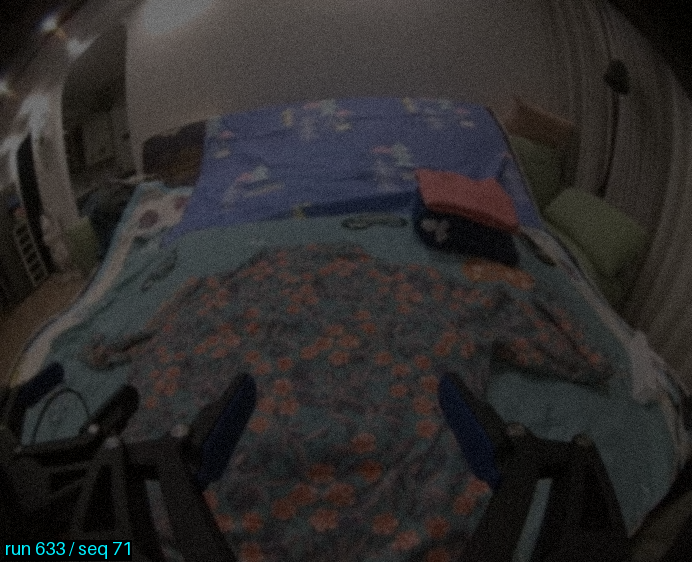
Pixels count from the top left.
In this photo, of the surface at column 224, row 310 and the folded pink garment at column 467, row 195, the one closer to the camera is the surface at column 224, row 310.
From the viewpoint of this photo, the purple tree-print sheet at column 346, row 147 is 959 millimetres away.
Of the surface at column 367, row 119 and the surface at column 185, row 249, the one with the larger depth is the surface at column 367, row 119.
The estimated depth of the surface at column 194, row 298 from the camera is 362 millimetres.
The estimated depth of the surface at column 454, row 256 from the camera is 435 millimetres.
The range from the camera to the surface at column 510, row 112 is 928 millimetres.
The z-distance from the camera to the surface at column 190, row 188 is 1011 millimetres.
